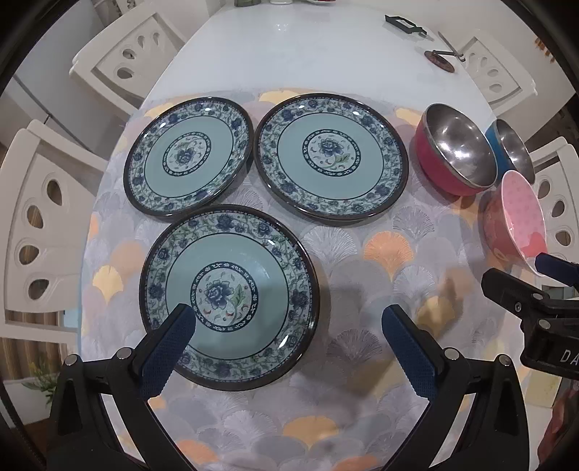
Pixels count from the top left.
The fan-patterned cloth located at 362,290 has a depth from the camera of 18.4 cm.
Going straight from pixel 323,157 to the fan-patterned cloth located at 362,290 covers 13.3 cm.
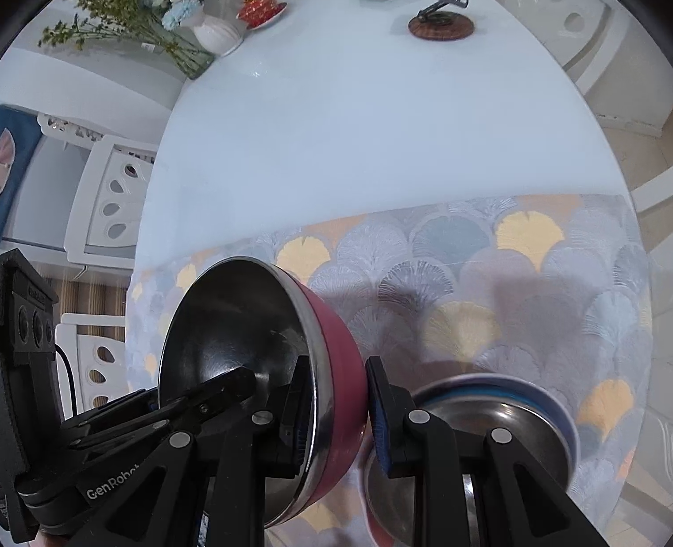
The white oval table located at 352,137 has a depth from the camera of 24.3 cm.
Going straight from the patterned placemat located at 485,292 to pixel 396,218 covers 8.7 cm.
